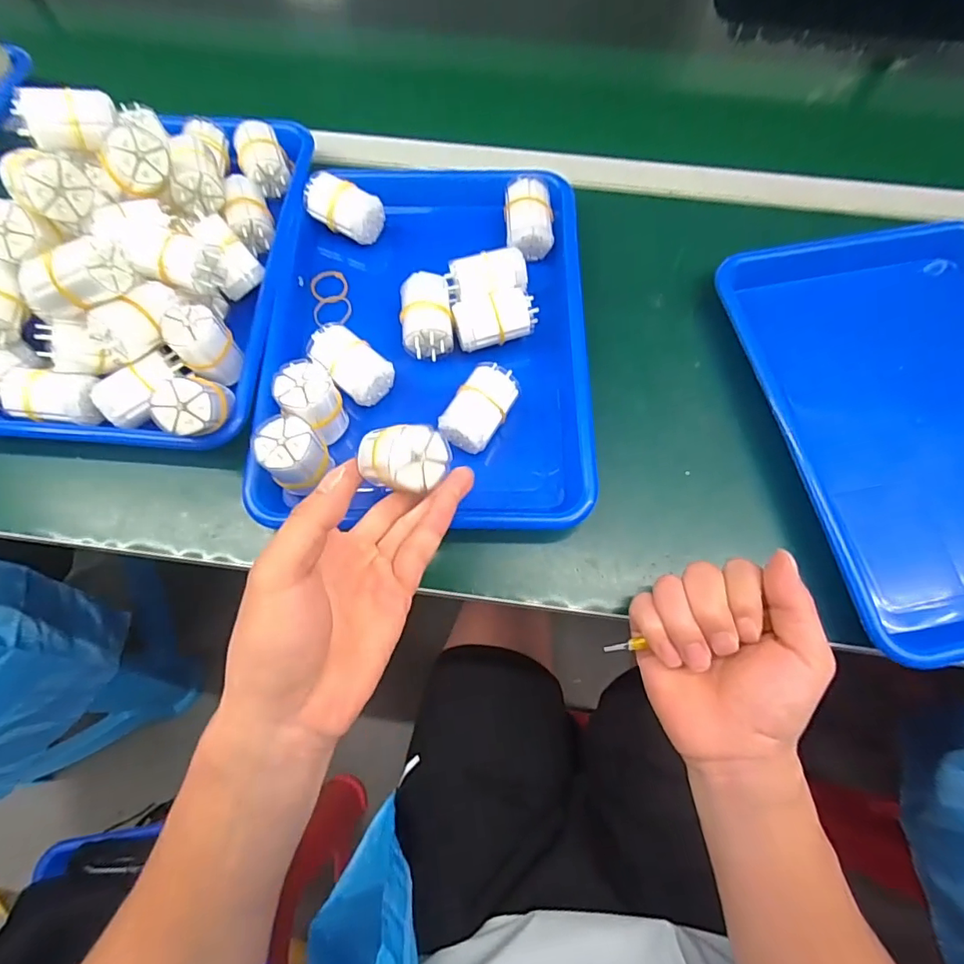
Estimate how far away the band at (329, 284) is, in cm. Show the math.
Edges: (309, 287), (348, 287)
Physical span ≈ 3.4 cm
Span in pixels = 348 - 309 = 39 px
Focal length ≈ 520 px
Depth = focal length · physical span / span in pixels = 520 · 3.4 / 39 = 45.3 cm
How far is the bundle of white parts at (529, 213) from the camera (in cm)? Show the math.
Edges: (526, 176), (532, 262)
Physical span ≈ 7.4 cm
Span in pixels = √((532 - 526)² + (262 - 176)²) = 86 px
Depth = focal length · physical span / span in pixels = 520 · 7.4 / 86 = 44.7 cm
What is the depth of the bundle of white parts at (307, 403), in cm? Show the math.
Edges: (275, 375), (348, 427)
Physical span ≈ 6.5 cm
Span in pixels = √((348 - 275)² + (427 - 375)²) = 90 px
Depth = focal length · physical span / span in pixels = 520 · 6.5 / 90 = 37.6 cm
